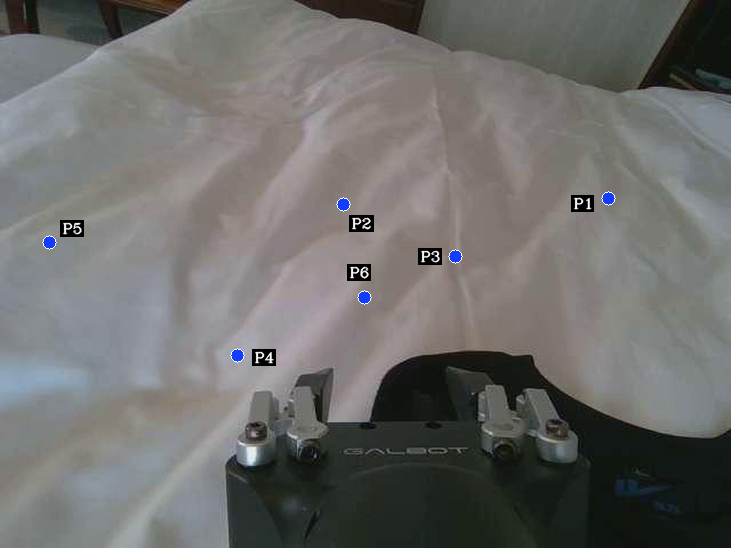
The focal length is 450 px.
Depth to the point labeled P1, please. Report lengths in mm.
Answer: Approximately 590 millimeters.
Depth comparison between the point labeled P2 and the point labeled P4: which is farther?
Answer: The point labeled P2.
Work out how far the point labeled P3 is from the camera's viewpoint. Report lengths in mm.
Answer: Approximately 410 millimeters.
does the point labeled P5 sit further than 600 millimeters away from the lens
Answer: No.
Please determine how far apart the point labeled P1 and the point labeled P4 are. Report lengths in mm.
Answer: Approximately 523 millimeters.
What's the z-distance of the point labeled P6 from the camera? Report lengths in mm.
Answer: Approximately 340 millimeters.
